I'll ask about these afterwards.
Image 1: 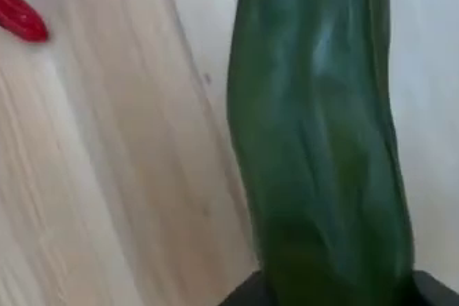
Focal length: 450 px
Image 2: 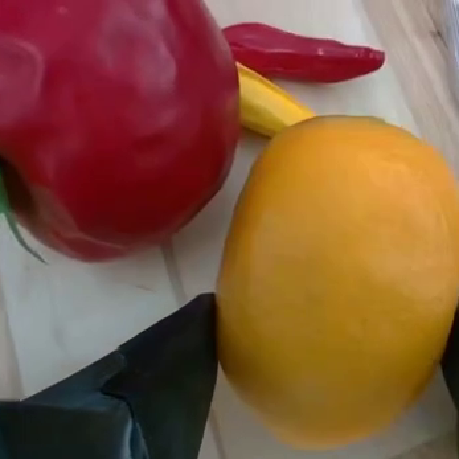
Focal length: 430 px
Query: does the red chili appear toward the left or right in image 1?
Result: left
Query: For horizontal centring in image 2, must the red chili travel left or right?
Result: left
